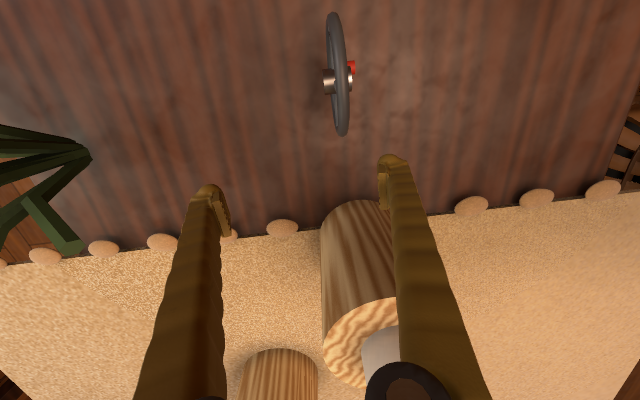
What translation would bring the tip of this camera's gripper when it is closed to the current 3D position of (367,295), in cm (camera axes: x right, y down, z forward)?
(6.3, 10.4, 0.6)

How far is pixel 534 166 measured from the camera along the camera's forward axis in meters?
0.423

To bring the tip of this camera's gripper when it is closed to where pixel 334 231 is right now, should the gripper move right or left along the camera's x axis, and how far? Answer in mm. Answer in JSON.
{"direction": "right", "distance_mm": 39}

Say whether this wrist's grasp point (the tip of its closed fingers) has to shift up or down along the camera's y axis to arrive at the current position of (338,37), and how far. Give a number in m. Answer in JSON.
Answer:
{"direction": "up", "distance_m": 0.129}

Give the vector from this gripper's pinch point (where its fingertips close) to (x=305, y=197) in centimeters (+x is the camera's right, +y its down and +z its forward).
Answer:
(-0.9, 0.6, 20.7)

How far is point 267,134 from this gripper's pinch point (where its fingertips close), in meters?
0.198

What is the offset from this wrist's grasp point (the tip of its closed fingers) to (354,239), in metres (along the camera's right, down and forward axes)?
(0.063, 0.063, 0.094)

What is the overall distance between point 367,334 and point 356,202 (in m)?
0.218

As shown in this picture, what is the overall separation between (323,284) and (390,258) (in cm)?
9.5

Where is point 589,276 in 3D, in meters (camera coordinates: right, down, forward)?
(0.563, 0.160, 0.511)

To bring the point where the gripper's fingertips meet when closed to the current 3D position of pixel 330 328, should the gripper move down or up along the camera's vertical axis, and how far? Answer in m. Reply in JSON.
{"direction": "down", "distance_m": 0.140}

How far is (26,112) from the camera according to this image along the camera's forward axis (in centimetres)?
37.3

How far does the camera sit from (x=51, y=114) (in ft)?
1.230

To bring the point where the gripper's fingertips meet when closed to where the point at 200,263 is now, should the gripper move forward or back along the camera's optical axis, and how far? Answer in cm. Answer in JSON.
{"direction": "back", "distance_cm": 11.6}

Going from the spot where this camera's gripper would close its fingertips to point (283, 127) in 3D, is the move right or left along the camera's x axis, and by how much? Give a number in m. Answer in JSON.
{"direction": "left", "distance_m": 0.041}

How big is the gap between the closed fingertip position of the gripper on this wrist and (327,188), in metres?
0.203

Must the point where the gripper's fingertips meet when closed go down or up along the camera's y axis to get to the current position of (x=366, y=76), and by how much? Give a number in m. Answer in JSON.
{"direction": "up", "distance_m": 0.171}

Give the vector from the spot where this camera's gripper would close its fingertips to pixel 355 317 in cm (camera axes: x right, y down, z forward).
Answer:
(5.1, 12.4, 0.3)

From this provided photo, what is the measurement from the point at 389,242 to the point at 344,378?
6.42 inches

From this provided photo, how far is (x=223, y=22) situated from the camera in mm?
331
